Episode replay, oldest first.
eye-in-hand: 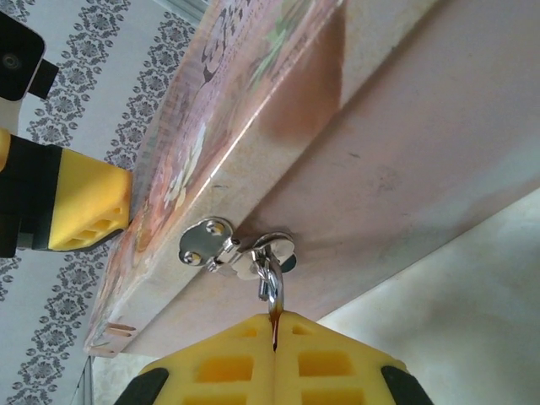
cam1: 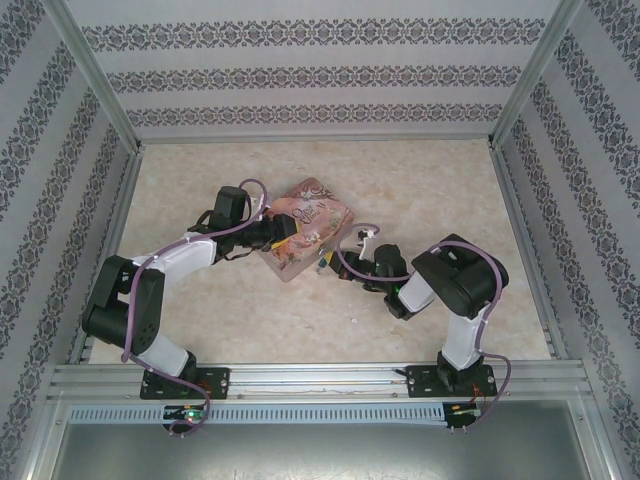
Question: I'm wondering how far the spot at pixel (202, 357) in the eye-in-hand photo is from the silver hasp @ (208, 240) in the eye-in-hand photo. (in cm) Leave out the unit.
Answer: 3.2

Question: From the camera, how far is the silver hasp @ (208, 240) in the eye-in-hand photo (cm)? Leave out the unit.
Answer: 9.2

